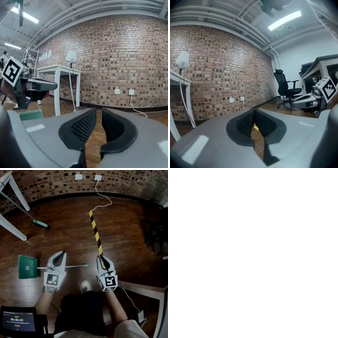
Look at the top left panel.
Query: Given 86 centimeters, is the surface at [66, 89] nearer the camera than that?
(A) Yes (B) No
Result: B
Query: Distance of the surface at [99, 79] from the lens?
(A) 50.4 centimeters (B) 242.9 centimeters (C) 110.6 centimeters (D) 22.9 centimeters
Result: C
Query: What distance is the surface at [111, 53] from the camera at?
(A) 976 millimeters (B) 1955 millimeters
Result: A
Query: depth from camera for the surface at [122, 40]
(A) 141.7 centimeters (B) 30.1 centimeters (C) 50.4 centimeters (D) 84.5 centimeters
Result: D
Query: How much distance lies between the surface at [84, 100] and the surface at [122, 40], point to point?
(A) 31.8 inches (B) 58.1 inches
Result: B
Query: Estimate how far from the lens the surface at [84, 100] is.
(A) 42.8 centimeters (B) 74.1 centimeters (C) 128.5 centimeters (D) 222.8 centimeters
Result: C
